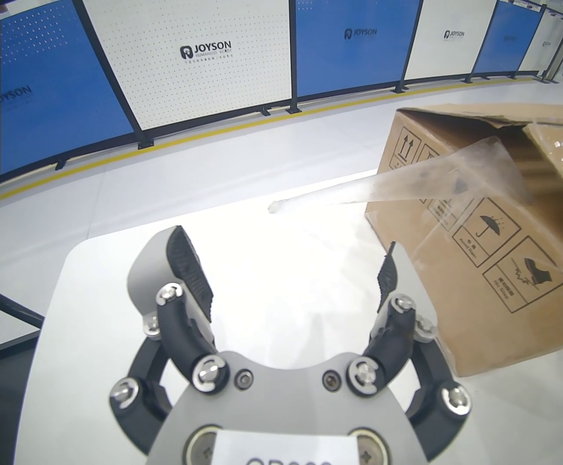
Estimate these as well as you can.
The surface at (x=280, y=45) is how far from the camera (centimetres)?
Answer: Approximately 174.7cm
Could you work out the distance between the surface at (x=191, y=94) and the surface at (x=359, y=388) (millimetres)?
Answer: Approximately 2257mm
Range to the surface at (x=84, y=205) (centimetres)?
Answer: Approximately 134.0cm
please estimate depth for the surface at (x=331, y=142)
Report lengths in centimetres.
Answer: Approximately 171.6cm
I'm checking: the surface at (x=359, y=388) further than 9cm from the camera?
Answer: No
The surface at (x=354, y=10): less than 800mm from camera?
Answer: No
